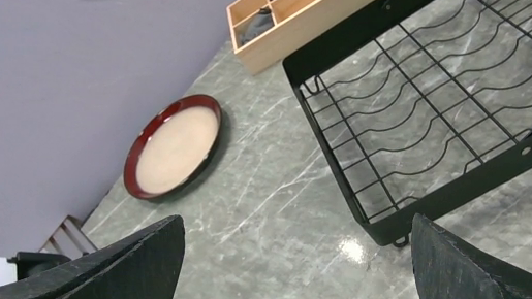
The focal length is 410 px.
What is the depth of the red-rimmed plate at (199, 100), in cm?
65.1
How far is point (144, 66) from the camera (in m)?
0.743
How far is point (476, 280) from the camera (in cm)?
8.8
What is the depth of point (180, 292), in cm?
51.1
